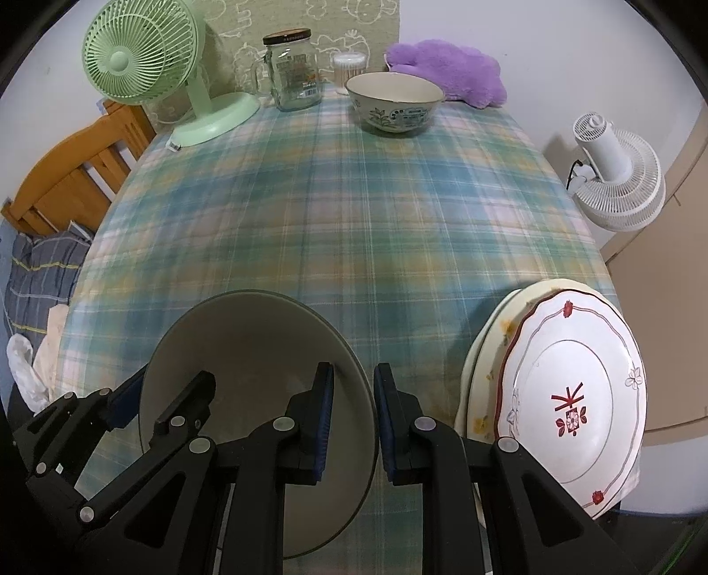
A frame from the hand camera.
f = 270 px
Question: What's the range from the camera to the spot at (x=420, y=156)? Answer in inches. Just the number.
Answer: 11.5

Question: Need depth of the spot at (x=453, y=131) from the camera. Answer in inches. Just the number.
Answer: 12.7

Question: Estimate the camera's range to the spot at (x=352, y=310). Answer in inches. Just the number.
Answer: 8.4

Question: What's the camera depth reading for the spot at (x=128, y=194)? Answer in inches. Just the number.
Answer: 11.8

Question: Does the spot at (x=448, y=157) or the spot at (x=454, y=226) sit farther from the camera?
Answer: spot at (x=448, y=157)

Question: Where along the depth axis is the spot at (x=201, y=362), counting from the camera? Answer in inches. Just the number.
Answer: 5.3

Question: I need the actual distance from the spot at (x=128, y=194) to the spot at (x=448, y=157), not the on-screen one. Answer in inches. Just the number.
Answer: 18.9

